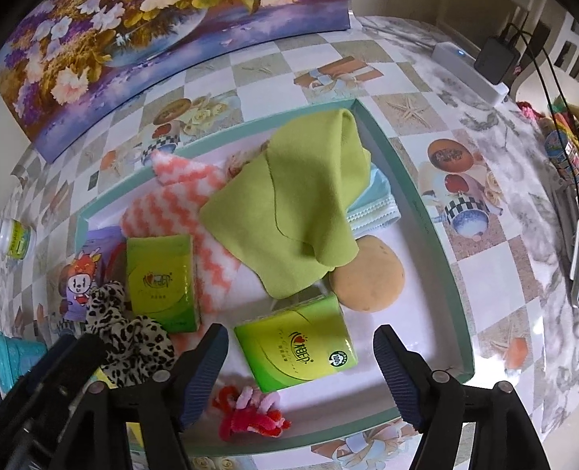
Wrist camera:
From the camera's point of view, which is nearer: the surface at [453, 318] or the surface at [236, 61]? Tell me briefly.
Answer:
The surface at [453, 318] is the nearer one.
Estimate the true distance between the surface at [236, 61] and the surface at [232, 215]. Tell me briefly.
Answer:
Around 258 mm, point to point.
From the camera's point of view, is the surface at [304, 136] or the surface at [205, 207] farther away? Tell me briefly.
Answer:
I think the surface at [205, 207].
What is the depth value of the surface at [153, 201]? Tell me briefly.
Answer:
Somewhere near 169 mm.
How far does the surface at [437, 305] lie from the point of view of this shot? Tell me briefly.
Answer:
The depth is 144 mm.
